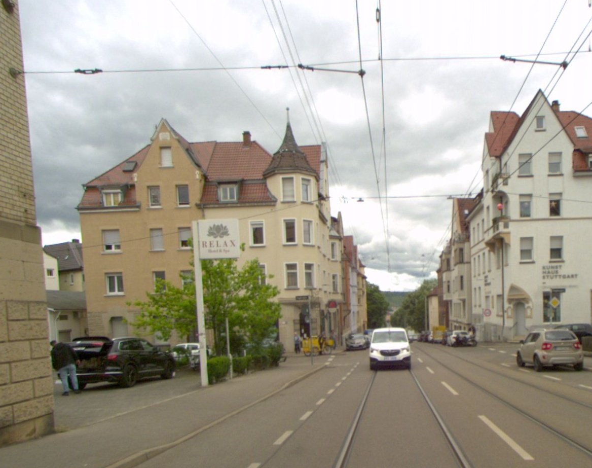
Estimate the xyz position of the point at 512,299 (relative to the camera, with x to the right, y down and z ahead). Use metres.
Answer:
(16.52, 4.64, 32.64)

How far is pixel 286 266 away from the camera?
35.7 meters

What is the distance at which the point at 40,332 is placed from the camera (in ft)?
27.1

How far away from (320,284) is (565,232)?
18.8 metres

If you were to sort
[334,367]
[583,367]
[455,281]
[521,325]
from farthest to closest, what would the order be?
[455,281], [521,325], [334,367], [583,367]

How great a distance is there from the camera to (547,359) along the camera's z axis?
14493mm

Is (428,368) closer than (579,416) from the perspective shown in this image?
No

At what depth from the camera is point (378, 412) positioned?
30.0 ft

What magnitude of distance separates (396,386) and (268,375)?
6325 millimetres

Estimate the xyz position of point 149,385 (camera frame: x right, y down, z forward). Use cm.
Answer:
(-518, 554, 1737)

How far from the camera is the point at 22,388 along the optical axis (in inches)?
303

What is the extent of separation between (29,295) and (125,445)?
9.20 feet

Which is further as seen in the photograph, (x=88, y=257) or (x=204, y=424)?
(x=88, y=257)

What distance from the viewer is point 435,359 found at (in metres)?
24.7

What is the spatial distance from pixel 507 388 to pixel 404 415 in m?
5.06

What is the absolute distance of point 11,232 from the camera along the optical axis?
8134mm

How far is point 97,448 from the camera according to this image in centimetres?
742

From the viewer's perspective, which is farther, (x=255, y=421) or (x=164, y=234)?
(x=164, y=234)

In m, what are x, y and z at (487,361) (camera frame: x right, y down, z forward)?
(10.18, 6.53, 22.37)

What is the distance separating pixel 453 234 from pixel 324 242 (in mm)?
28101

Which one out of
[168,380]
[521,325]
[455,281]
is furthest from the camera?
[455,281]

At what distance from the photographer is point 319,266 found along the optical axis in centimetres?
3630

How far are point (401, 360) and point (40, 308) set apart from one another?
14.4 meters
